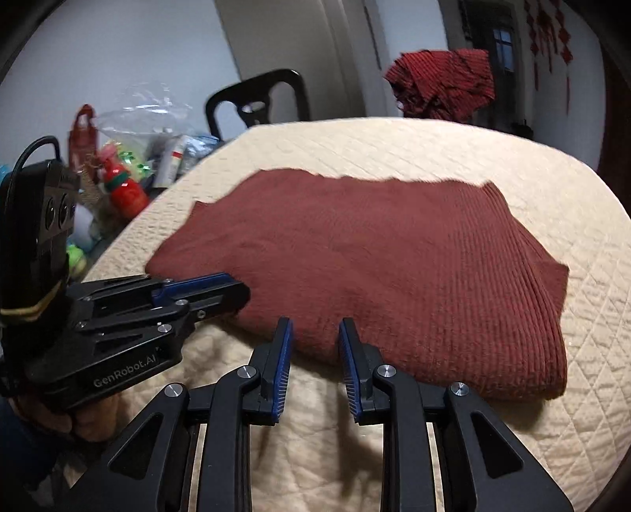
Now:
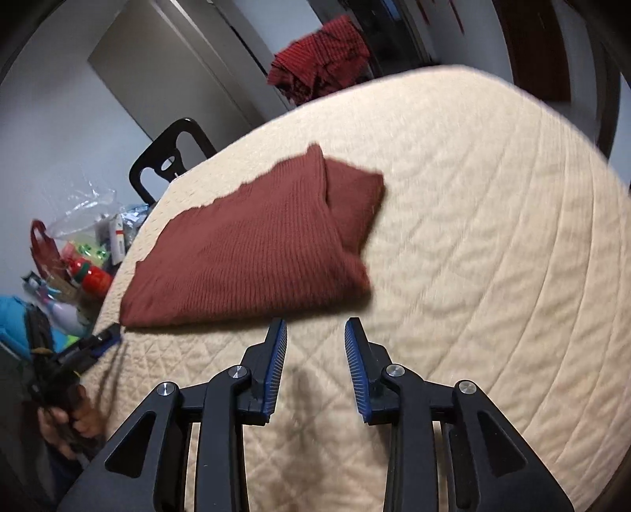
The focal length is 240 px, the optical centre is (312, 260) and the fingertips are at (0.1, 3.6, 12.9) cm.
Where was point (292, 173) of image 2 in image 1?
[473, 202]
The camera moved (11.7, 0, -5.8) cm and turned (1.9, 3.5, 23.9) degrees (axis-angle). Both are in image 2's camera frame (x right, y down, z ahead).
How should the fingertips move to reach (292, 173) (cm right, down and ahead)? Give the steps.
In image 1: (473, 202)
Lens distortion: too large to triangulate
Depth ≈ 23.3 cm
Right of the camera ≈ -2.1 cm
Down from the camera ≈ -8.9 cm
Offset = (right, down, depth) − fingertips = (-2.1, -8.9, 23.3) − (0.1, 3.6, 12.9) = (-2.2, -12.5, 10.4) cm
Between the fingers? no
